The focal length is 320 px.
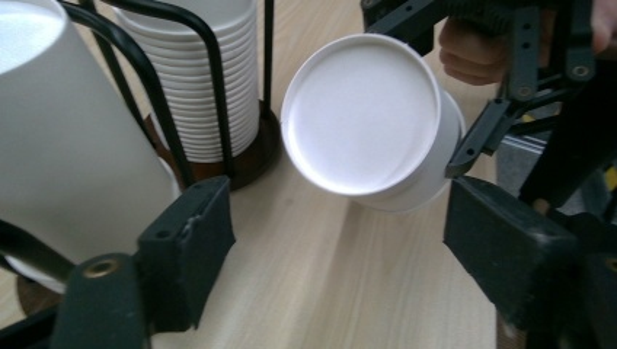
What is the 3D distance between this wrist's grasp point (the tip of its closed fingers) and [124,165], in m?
0.081

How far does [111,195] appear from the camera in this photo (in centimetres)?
11.8

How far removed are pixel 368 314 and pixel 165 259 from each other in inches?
6.06

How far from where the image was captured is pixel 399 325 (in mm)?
187

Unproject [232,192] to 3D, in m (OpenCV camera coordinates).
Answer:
(-0.056, 0.013, 0.229)

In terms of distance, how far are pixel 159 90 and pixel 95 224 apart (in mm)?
56

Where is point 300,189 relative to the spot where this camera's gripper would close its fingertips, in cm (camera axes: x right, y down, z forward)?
(-1.6, 0.4, 12.3)

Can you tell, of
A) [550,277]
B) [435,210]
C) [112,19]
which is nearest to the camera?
[550,277]

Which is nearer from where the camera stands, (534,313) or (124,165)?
(534,313)

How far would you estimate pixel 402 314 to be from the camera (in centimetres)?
19.0

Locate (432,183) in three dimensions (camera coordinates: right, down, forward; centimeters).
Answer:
(5.6, 0.4, 14.3)

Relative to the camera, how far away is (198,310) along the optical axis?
75 millimetres

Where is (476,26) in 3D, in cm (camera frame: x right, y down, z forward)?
(10.0, -8.8, 18.7)

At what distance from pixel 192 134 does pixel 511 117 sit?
0.179 metres

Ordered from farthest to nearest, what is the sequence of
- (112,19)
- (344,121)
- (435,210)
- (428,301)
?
(112,19) > (435,210) > (428,301) > (344,121)

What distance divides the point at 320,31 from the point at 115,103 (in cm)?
30.9

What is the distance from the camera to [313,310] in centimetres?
18.6

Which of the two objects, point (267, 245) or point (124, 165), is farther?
point (267, 245)

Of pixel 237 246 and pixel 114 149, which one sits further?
pixel 237 246

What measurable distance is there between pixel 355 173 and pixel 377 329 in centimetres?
12.1

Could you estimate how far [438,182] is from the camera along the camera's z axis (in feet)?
0.482

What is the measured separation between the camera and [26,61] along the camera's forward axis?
0.264 feet

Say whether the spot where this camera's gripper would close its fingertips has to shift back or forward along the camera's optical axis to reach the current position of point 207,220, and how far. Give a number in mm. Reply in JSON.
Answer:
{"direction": "back", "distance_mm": 33}

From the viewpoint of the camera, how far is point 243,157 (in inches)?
9.24

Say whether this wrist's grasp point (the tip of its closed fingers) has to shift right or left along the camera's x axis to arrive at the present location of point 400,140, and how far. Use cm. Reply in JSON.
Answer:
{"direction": "right", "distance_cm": 2.0}

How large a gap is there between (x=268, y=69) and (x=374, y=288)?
16.6 centimetres

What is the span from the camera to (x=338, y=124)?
0.365 feet
